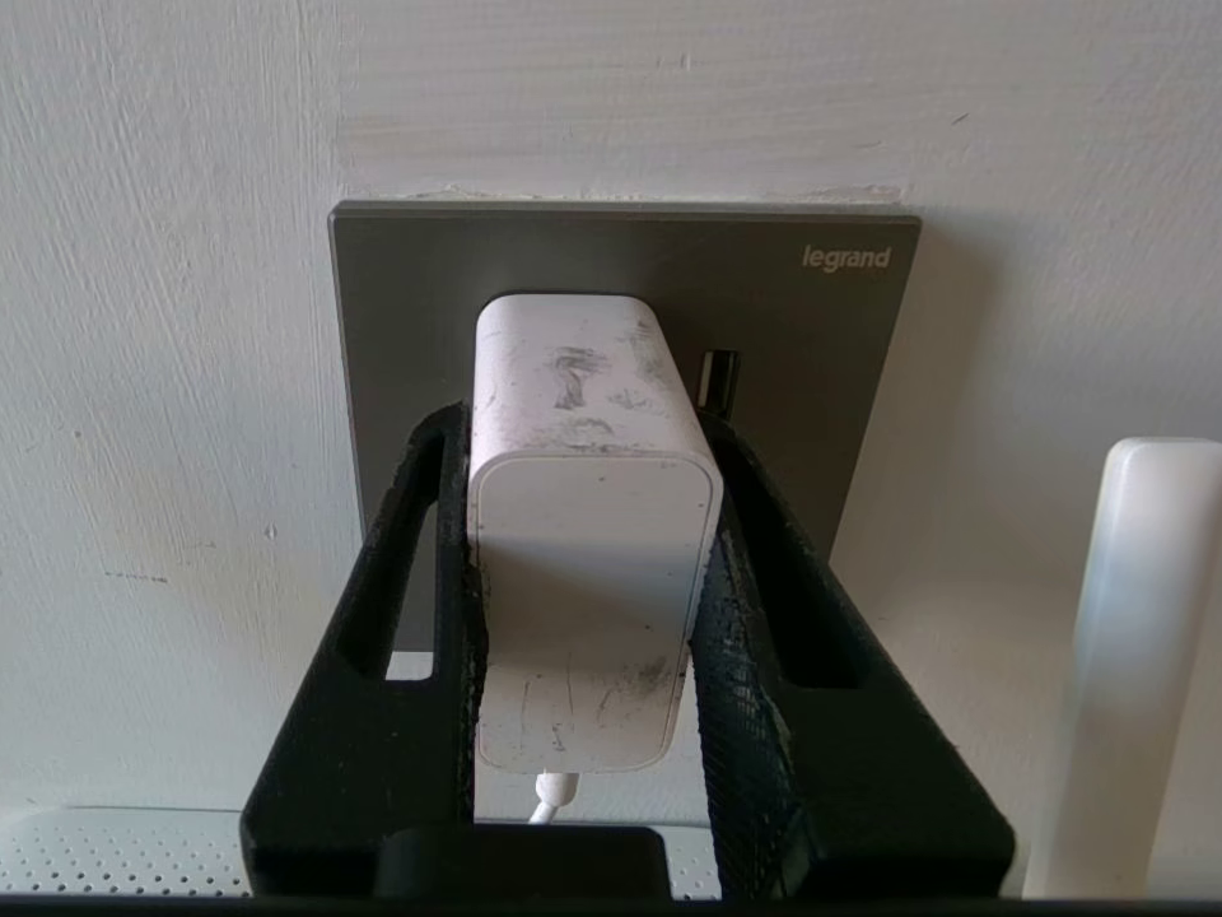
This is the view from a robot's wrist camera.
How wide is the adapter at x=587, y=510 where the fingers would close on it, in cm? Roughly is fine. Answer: Somewhere near 3 centimetres.
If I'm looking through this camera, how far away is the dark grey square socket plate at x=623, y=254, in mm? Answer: 128 millimetres.
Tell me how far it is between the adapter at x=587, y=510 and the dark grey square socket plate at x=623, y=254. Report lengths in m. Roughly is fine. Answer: I get 0.05 metres.
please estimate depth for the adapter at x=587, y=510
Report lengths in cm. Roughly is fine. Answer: Roughly 10 centimetres.
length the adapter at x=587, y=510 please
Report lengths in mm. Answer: Roughly 71 millimetres.
